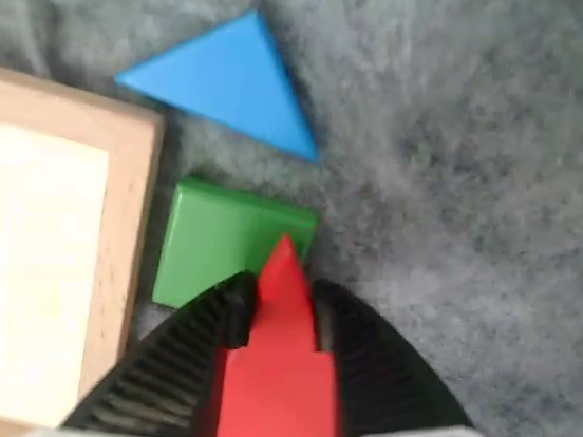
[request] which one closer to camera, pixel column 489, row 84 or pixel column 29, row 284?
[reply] pixel column 489, row 84
